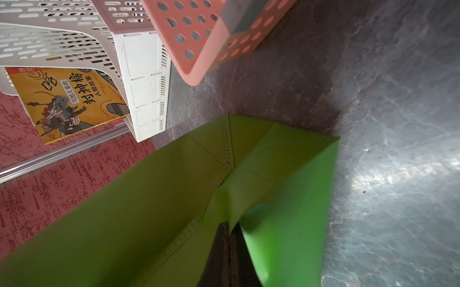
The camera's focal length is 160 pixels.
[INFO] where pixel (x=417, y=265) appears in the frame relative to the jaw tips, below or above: Below
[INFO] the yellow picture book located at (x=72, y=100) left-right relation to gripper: Left
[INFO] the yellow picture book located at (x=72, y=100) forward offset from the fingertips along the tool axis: 26.1 cm
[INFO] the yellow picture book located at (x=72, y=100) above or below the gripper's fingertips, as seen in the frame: Above
